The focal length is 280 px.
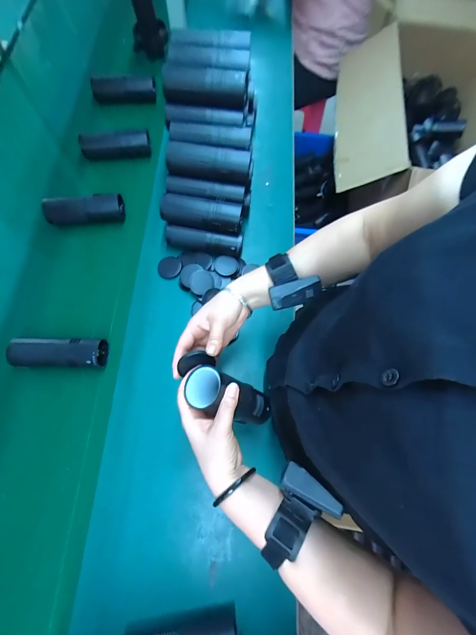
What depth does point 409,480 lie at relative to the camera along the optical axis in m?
0.154

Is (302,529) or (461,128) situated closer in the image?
(302,529)

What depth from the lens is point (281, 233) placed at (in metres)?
0.771

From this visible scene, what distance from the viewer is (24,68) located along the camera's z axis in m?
0.947

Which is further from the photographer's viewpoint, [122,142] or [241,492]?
[122,142]

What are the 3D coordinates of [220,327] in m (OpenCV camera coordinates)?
(-0.025, 0.014, 0.385)

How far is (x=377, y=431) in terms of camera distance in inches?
7.06

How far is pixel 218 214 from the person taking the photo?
1.854 feet

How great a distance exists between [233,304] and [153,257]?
1.119 feet

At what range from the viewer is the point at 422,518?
14.7 cm

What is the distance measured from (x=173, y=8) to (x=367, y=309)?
0.959 metres

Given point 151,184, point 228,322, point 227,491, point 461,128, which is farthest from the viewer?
point 461,128

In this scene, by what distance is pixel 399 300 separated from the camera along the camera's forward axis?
0.187 metres

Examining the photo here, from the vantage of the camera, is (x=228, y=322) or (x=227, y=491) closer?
(x=227, y=491)

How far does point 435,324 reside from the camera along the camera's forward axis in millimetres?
168

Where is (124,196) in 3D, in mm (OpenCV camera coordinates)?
(-341, -361, 838)

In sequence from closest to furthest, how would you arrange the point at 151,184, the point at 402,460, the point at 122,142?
the point at 402,460 → the point at 122,142 → the point at 151,184

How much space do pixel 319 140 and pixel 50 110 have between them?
3.610 feet

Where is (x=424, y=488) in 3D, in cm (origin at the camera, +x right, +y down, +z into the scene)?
(9.8, 9.0, 14.8)

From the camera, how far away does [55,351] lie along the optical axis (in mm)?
525

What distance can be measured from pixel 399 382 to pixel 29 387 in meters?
0.836

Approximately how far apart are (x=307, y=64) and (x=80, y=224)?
1.239 m

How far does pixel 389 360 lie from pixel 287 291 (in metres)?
0.196
